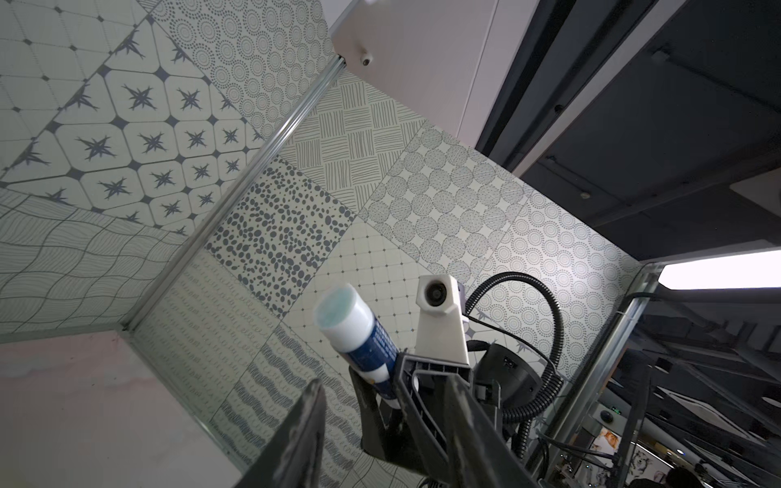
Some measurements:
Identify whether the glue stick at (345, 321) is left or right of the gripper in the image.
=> Left.
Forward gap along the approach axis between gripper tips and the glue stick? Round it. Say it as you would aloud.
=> Three centimetres.
